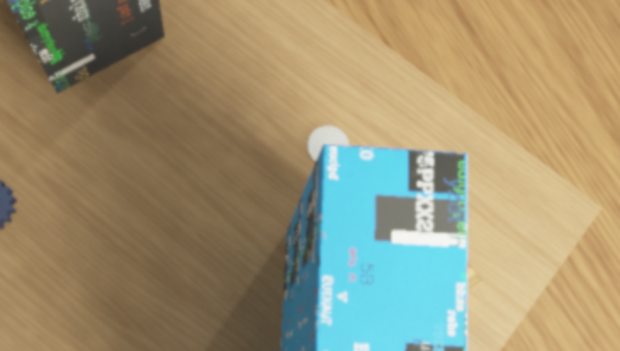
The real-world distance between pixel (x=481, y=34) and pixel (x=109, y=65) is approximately 23.0 cm.
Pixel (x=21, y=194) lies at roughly 59.9 cm from the camera.
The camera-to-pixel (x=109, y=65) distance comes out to 61.7 cm.
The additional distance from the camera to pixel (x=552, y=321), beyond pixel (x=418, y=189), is 21.7 cm.
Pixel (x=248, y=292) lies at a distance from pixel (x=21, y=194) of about 14.5 cm.
